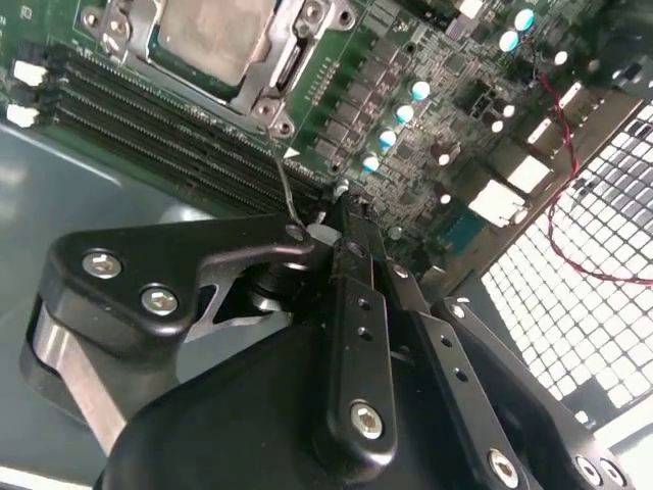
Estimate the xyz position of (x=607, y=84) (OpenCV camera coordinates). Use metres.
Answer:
(0.125, -0.070, 0.176)

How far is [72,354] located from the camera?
67 mm

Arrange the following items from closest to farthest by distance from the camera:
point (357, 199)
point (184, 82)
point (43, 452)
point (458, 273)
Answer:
point (357, 199) → point (184, 82) → point (458, 273) → point (43, 452)

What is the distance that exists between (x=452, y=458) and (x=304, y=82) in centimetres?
16.6

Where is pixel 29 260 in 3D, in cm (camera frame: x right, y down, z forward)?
(-15.2, 0.9, 20.6)

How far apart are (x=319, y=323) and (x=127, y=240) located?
4.3 centimetres

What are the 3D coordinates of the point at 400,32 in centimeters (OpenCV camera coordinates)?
(3.3, -9.3, 17.6)

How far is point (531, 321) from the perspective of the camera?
16.3cm

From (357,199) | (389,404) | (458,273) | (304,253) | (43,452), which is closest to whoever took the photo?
(389,404)

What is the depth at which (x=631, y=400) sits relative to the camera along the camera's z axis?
0.12 metres

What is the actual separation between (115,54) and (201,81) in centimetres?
3.8

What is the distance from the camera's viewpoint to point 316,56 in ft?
0.59

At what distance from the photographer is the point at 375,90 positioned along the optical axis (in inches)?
7.38

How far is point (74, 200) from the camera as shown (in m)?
0.19

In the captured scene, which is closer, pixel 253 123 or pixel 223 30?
pixel 223 30

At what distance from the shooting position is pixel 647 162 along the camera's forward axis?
0.481ft

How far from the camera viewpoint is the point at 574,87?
176 mm

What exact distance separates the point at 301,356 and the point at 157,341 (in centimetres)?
2.7

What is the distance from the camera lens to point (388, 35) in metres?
0.18

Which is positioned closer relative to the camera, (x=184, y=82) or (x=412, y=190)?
(x=184, y=82)

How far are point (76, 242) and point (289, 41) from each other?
0.448 feet

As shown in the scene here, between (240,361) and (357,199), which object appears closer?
(240,361)

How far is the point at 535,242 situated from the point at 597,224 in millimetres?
28
